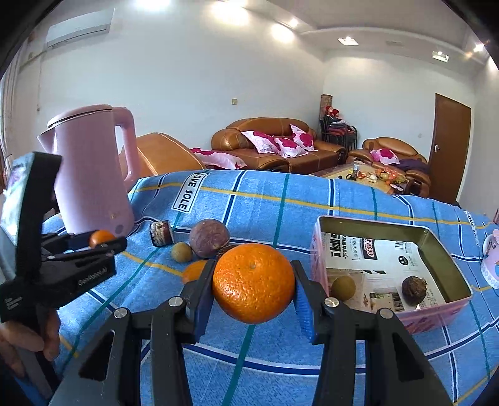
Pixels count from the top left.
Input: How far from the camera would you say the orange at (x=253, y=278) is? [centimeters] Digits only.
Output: 8.8
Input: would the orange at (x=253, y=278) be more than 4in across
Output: no
